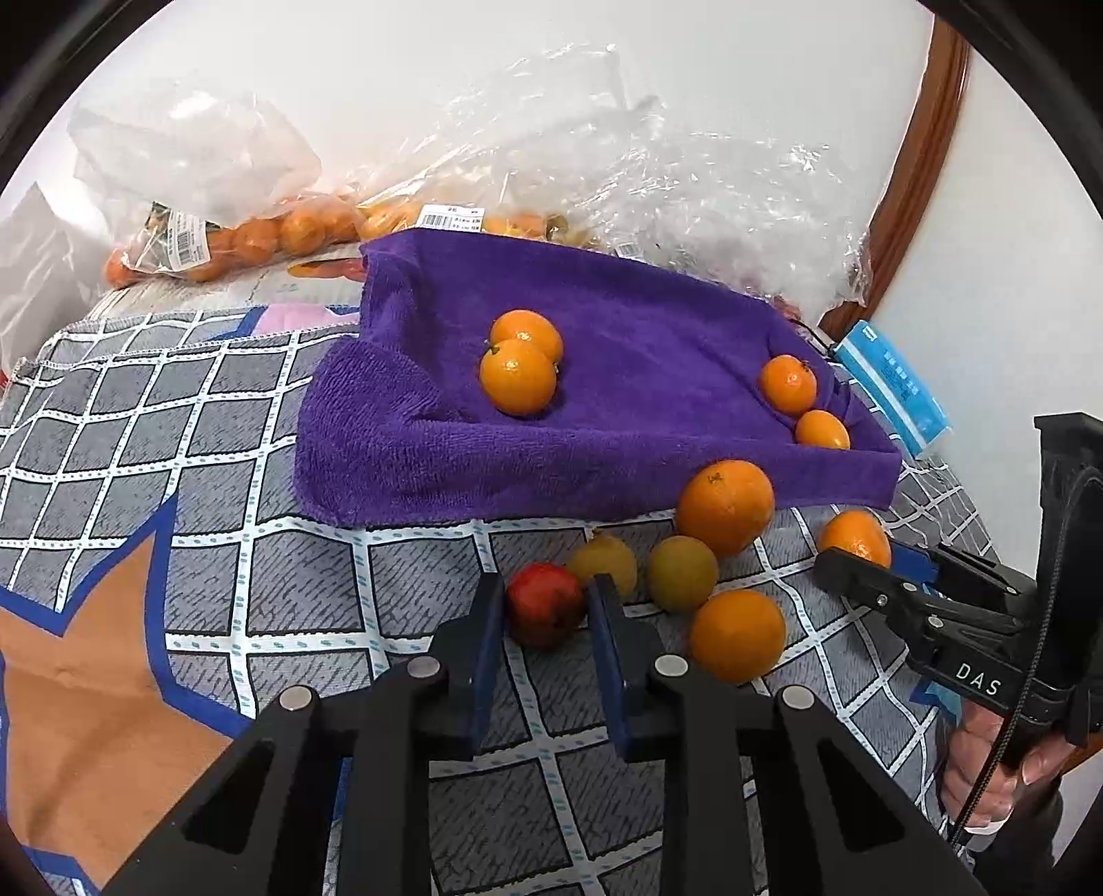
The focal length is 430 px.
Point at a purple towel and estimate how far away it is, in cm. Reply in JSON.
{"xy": [620, 385], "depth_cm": 22.7}
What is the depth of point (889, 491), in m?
0.229
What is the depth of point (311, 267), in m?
0.250
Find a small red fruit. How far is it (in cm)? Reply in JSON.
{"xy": [544, 604], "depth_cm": 11.4}
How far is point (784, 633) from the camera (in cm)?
12.3
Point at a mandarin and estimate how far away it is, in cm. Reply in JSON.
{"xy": [855, 538], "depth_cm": 15.3}
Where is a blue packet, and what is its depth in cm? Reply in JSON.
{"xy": [893, 385], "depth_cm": 32.6}
